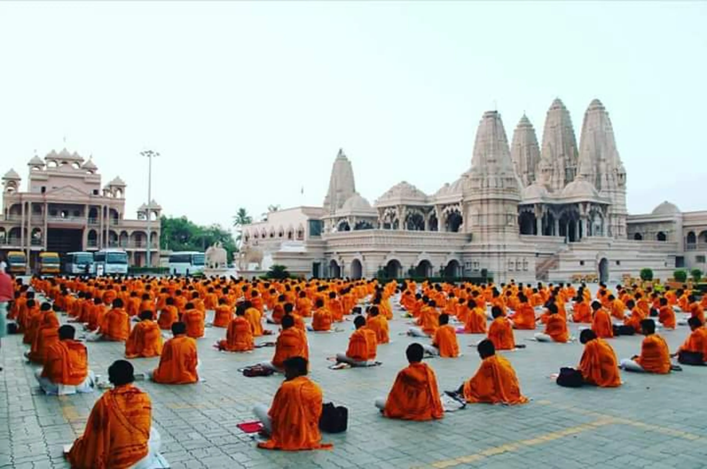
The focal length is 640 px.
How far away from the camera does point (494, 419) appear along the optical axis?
331 inches

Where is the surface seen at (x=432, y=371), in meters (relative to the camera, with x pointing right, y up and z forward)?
(1.04, -1.82, 8.47)

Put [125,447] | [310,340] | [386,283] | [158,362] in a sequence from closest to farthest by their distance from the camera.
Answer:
[125,447], [158,362], [310,340], [386,283]

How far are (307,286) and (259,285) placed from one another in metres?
2.18

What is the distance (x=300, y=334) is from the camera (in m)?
11.4

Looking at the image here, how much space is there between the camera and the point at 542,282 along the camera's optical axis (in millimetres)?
48969

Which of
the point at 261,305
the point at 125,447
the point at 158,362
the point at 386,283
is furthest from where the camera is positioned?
the point at 386,283

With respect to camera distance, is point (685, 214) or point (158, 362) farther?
point (685, 214)

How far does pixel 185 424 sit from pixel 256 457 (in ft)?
5.53

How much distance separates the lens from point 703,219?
211 feet

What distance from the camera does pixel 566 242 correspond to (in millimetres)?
58531

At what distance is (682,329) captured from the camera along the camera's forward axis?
65.6 ft

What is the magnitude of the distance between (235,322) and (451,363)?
4942mm

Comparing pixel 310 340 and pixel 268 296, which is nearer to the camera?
pixel 310 340

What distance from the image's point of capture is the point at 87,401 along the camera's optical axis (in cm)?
923

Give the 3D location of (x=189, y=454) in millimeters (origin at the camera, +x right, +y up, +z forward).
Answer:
(-1783, -2395, 6930)

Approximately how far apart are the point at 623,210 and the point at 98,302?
59.0m

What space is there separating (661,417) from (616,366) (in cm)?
199

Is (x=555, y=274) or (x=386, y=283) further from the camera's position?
(x=555, y=274)

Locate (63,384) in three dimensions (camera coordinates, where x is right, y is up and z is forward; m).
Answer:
(-4.32, -2.23, 9.50)

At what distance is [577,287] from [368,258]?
14.5 meters

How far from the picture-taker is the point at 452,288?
28188 mm

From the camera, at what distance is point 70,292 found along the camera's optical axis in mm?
27812
